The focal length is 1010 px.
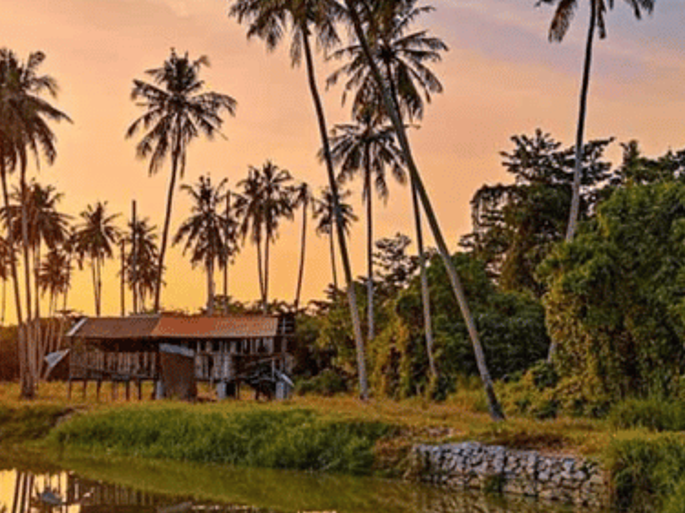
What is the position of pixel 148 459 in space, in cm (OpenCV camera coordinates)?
(-516, 541, 2655)

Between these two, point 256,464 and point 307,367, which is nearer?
point 256,464

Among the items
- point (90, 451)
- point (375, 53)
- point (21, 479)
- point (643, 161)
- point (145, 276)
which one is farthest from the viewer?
point (145, 276)

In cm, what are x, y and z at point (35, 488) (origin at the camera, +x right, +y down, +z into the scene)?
(-666, 505, 2137)

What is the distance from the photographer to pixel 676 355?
2411 cm

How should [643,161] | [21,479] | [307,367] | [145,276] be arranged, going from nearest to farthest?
[21,479], [643,161], [307,367], [145,276]

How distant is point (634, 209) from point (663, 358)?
3.80 m

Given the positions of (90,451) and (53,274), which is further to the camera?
(53,274)

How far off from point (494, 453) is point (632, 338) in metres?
5.87

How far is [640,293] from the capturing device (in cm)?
2480

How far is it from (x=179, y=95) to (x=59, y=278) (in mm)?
34251

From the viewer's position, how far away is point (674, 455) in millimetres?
17322

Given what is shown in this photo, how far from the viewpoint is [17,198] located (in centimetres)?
5331

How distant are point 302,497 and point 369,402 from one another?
482 inches

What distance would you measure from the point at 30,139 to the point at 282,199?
22668mm

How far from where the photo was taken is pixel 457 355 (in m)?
35.4

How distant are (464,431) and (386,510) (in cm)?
455

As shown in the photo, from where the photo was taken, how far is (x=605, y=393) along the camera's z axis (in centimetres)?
2511

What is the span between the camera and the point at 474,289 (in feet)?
127

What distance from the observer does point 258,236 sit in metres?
57.8

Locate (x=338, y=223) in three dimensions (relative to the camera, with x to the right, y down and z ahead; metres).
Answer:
(-0.15, -1.02, 31.90)

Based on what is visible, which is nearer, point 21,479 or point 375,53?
point 21,479

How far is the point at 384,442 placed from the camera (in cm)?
2328
